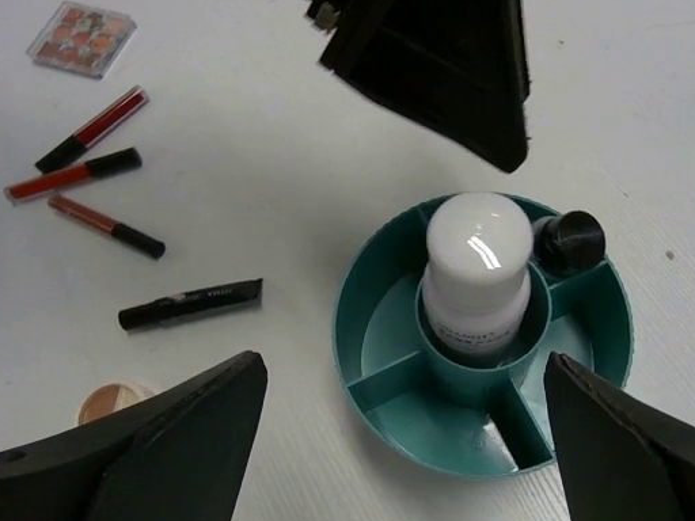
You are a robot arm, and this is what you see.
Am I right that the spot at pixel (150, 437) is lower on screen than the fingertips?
Yes.
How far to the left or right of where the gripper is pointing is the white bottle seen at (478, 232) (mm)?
Right: 23 mm.
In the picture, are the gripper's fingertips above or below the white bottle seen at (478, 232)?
Below.
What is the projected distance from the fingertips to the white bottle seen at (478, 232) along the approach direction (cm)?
Around 5.0 cm.
